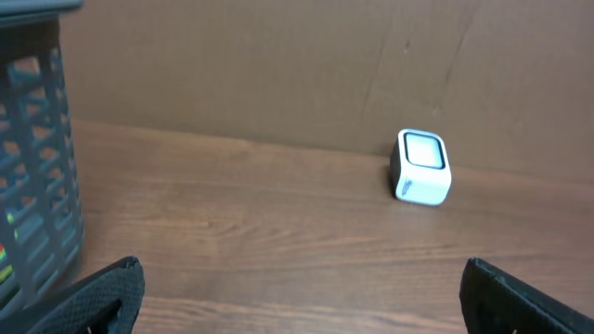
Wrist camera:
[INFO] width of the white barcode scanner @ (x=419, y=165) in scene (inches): 4.2
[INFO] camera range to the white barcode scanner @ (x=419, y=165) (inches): 20.9
